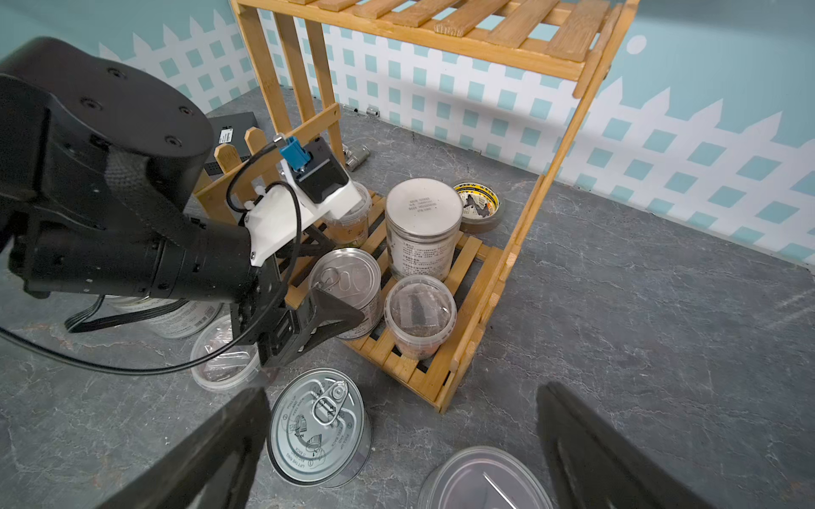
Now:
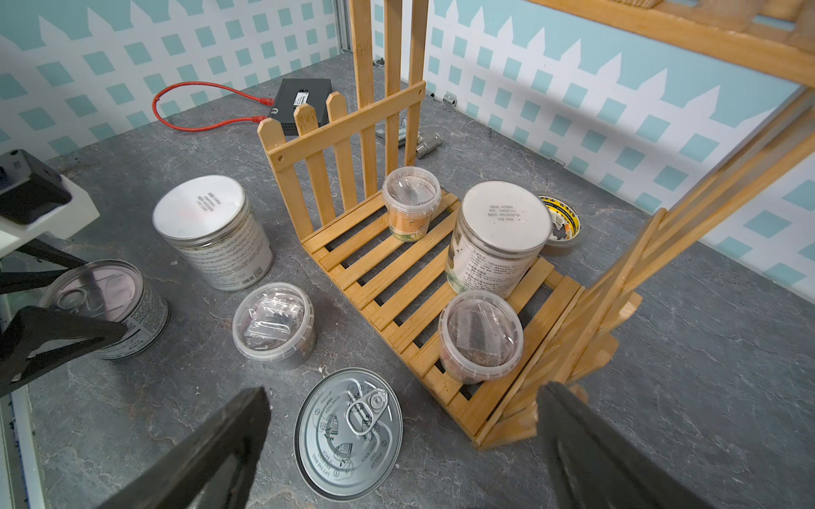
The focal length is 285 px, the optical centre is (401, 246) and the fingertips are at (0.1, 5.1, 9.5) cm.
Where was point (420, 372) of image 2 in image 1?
[380, 361]
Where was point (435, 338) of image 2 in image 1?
[389, 328]
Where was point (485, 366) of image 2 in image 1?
[427, 336]
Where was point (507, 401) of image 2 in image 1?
[456, 363]
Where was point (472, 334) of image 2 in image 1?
[413, 313]
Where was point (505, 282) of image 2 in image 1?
[438, 263]
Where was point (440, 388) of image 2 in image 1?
[399, 369]
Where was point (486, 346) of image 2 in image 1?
[426, 320]
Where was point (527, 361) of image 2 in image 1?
[466, 325]
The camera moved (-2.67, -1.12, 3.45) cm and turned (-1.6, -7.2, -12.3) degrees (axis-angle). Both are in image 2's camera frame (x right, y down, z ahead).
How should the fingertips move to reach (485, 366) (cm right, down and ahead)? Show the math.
Match in image 1: (427, 336)
Lens distortion: small
Without the rotation = (427, 336) rotated by (1.6, 7.2, 12.3) degrees = (444, 336)
Shift in x = 444 - 485 = -41 px
Pixels from centre = 444 - 401 = 43 px
Depth = (focal length · move right - pixels from centre · move ahead) / shift = (285 · (-2.67) - 43 · 3.45) / (-41) = (-760.95 - 148.35) / (-41) = -909.3 / (-41) = 22.2 cm
Right of the camera ≈ 6.5 cm
Down from the camera ≈ 8.7 cm
Offset = (right, down, depth) - fingertips = (6.5, 8.7, 22.2) - (0.1, 5.1, 9.5) = (6.4, 3.6, 12.7) cm
Between the fingers? no
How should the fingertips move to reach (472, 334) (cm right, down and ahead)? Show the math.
Match in image 1: (413, 313)
Lens distortion: small
Without the rotation = (413, 313) rotated by (1.6, 7.2, 12.3) degrees = (435, 310)
Shift in x = 435 - 472 = -37 px
Pixels from centre = 435 - 401 = 34 px
Depth = (focal length · move right - pixels from centre · move ahead) / shift = (285 · (-2.67) - 34 · 3.45) / (-37) = (-760.95 - 117.3) / (-37) = -878.25 / (-37) = 23.7 cm
Right of the camera ≈ 5.9 cm
Down from the camera ≈ 6.8 cm
Offset = (right, down, depth) - fingertips = (5.9, 6.8, 23.7) - (0.1, 5.1, 9.5) = (5.8, 1.7, 14.2) cm
Between the fingers? no
